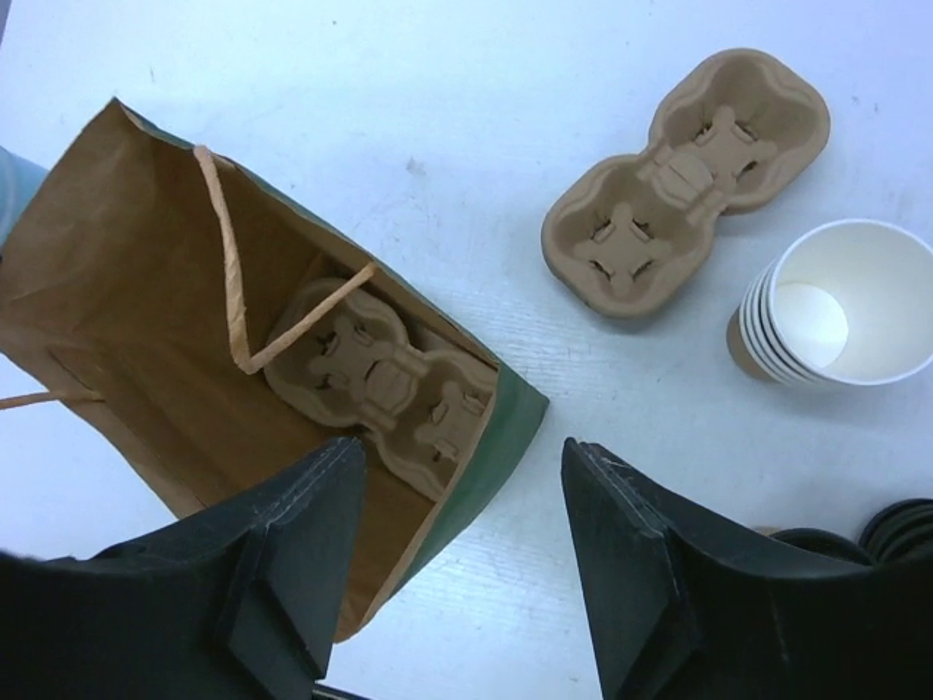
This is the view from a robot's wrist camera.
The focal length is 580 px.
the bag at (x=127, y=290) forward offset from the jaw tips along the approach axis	5.3 in.
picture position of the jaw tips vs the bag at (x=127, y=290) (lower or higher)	Lower.
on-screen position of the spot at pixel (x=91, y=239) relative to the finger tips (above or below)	Above.
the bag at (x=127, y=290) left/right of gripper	Left.
